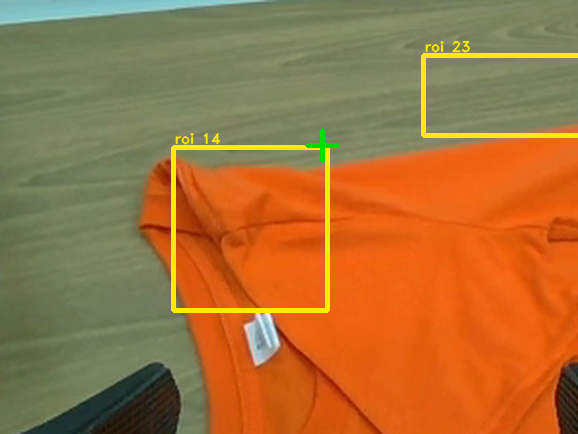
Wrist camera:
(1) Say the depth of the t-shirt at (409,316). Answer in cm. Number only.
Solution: 44.3
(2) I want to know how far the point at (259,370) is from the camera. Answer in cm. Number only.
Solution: 41.8
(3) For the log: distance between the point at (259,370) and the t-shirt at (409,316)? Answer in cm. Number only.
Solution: 9.4
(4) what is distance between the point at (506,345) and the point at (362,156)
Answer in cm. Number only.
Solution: 16.6
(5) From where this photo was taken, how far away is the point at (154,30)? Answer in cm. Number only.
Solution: 58.2
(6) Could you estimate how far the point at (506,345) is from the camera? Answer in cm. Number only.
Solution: 43.4
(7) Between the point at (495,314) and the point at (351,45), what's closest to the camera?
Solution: point at (495,314)
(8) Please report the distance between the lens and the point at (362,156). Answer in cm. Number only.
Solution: 52.3
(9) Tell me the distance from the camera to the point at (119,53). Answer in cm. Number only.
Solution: 56.4
